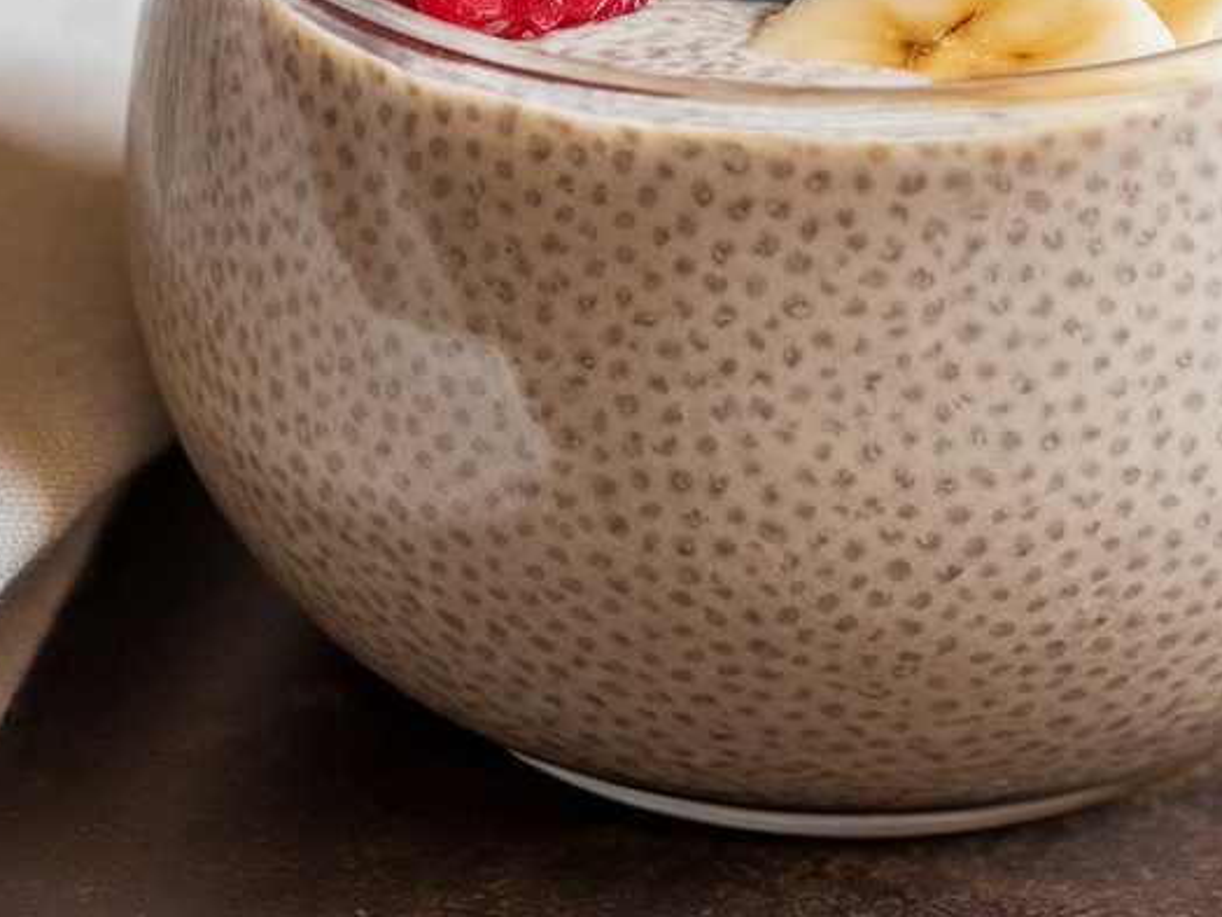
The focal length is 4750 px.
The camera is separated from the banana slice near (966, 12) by 33 centimetres.
